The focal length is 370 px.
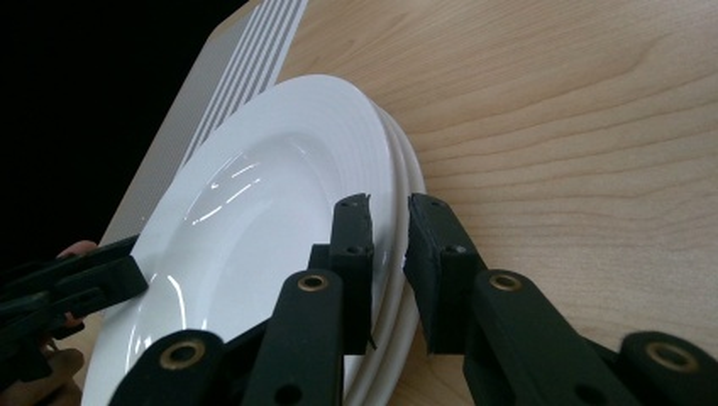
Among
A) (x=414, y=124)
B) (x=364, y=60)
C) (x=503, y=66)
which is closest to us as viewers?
(x=503, y=66)

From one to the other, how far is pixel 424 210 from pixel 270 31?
1.381 ft

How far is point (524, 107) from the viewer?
0.164m

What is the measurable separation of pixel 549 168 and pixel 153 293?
223 millimetres

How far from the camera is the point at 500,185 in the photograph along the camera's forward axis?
15.5 centimetres

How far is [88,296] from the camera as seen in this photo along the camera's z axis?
20.4 centimetres

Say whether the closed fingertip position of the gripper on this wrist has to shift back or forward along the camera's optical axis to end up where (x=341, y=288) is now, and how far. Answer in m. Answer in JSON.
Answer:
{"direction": "back", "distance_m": 0.043}

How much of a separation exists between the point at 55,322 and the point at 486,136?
0.243 metres

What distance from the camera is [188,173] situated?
0.787 ft

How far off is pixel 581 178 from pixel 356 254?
0.103 metres

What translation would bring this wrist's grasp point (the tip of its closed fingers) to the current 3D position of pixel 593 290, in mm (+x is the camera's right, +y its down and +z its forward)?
(67, 20, 5)

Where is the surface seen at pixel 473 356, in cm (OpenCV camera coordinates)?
(2.3, 3.0, 7.1)

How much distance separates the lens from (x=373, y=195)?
0.375 ft

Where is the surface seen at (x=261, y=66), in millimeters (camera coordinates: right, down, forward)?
(-105, -151, 402)

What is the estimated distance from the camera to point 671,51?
5.29 inches

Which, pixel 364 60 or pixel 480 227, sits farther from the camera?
pixel 364 60

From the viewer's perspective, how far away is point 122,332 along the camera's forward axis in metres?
0.215

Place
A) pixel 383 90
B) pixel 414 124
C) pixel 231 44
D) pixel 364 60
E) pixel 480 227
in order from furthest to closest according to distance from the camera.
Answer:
1. pixel 231 44
2. pixel 364 60
3. pixel 383 90
4. pixel 414 124
5. pixel 480 227

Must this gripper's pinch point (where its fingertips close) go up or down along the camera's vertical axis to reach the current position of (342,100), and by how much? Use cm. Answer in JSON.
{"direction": "up", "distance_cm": 5.4}

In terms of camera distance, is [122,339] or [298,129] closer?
[298,129]

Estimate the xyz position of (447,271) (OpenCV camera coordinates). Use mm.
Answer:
(18, 14, 74)

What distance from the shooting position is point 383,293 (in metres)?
0.094

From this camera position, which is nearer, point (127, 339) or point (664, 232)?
point (664, 232)

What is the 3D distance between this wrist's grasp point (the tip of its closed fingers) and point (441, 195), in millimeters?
68

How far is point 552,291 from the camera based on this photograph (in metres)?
0.124

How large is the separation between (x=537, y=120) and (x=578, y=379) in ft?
0.437

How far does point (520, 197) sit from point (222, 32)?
599mm
